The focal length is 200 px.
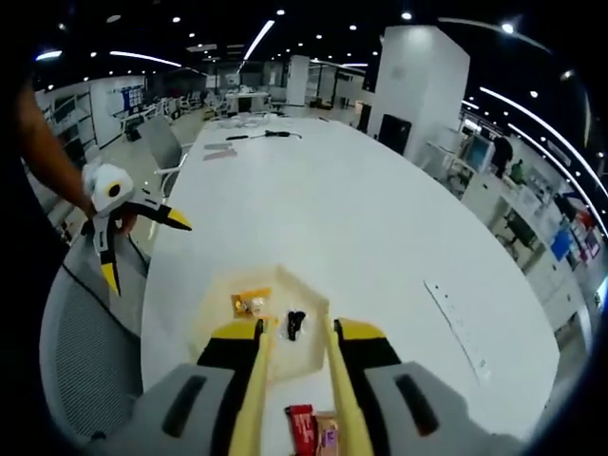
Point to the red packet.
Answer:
(302, 427)

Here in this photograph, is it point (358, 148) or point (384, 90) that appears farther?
point (384, 90)

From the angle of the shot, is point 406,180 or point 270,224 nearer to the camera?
point 270,224

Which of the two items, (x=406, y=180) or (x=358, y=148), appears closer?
(x=406, y=180)

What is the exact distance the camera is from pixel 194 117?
477.7cm

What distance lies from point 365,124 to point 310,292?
362.0 centimetres

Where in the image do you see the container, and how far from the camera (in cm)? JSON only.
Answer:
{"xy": [304, 332], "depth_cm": 28.4}

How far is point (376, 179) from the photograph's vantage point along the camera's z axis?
74.2 centimetres

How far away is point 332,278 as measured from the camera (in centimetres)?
37.5

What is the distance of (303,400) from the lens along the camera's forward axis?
0.208 metres

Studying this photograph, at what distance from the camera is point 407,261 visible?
1.394 feet

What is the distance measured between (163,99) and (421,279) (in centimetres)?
725.6

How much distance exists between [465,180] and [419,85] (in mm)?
1894

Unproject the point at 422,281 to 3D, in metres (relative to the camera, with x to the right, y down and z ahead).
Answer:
(0.276, 0.109, 0.384)

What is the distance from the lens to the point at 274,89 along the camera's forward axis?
4.956 metres

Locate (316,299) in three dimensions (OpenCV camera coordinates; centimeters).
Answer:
(2.6, 10.7, 31.0)

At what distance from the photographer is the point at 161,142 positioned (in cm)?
107.5

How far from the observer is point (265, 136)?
3.328ft

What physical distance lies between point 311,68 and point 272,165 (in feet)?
21.384
